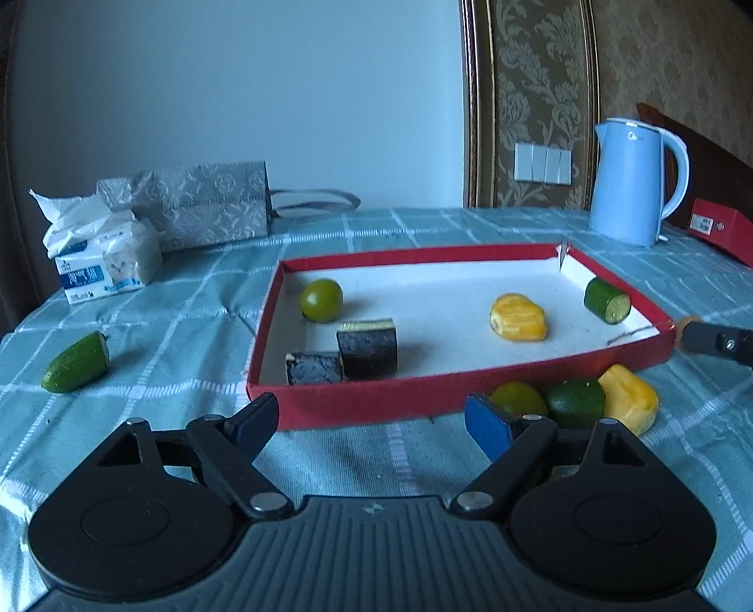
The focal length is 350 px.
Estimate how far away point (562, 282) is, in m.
0.344
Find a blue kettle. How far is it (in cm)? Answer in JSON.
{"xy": [628, 209], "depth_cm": 49.7}
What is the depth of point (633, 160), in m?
0.462
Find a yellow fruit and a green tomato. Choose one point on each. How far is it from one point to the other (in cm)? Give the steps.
Yellow fruit: pixel (516, 317), depth ≈ 25.3 cm
Green tomato: pixel (320, 300), depth ≈ 27.2 cm
Offset in the image plane ≈ 15.0 cm
Depth offset = 27.2 − 25.3 = 1.9 cm
Straight-line distance = √(offset in the image plane² + depth offset²) = √(15.0² + 1.9²) = 15.1 cm
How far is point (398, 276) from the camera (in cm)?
34.7
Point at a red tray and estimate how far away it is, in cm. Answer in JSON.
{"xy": [451, 356], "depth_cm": 24.3}
